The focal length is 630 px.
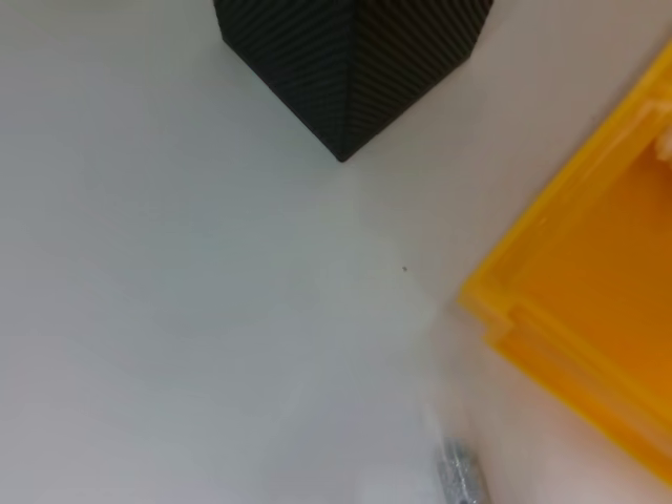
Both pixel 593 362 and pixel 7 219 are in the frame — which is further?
pixel 7 219

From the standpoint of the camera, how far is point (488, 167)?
0.245 meters

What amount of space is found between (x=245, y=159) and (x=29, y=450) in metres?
0.125

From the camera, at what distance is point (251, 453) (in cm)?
21.5

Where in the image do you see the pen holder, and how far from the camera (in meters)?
(352,53), 0.171 meters

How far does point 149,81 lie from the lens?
0.249 m

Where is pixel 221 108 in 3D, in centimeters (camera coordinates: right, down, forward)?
(-4.7, -5.6, 24.7)

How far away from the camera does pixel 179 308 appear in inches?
8.93

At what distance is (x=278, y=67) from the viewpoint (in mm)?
221

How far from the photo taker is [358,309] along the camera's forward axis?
229 mm

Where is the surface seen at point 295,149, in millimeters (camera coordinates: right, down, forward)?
(-18, -40, 244)

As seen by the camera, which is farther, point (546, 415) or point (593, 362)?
point (546, 415)

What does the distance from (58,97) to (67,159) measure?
2.6 cm

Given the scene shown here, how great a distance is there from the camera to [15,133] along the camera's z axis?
0.242 metres

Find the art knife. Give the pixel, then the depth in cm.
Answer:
[462, 478], 21.5 cm

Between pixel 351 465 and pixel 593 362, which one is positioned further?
pixel 351 465

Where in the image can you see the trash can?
[588, 337]

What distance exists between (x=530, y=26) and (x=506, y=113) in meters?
0.041

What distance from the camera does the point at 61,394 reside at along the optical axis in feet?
0.716

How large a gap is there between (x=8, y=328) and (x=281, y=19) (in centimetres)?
14.1
